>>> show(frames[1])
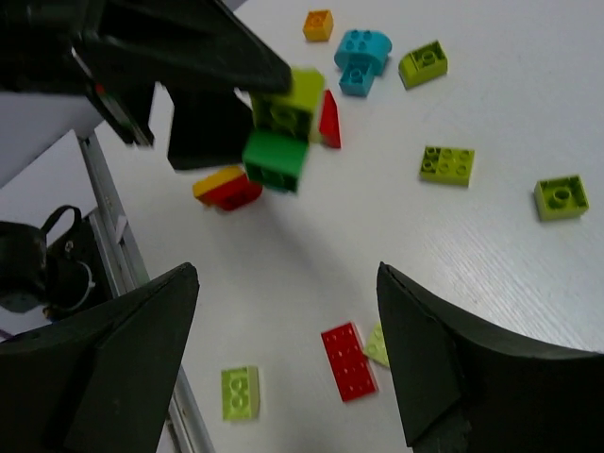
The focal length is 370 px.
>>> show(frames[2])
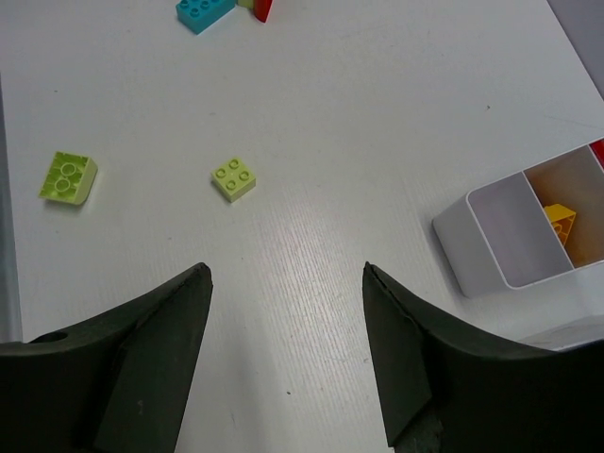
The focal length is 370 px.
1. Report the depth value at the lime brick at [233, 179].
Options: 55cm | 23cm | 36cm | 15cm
36cm
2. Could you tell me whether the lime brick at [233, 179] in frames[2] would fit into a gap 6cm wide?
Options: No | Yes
Yes
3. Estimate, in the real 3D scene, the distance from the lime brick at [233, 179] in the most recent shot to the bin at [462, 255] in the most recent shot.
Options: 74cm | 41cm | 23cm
23cm
